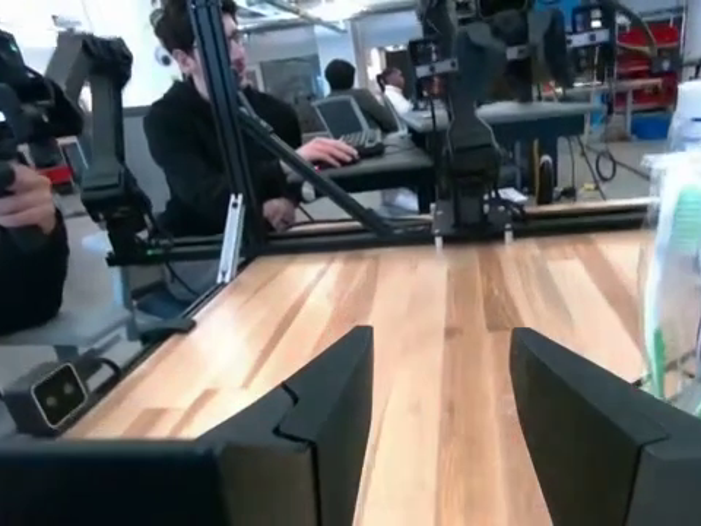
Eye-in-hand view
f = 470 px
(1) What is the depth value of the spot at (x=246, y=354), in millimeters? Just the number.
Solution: 507
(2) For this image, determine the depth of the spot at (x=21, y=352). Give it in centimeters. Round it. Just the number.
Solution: 74
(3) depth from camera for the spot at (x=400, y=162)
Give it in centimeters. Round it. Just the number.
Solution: 117
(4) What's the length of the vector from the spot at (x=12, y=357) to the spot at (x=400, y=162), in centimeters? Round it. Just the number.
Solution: 84
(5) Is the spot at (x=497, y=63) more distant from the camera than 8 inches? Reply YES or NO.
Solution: YES
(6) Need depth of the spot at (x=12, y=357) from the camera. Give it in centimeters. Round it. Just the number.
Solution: 73
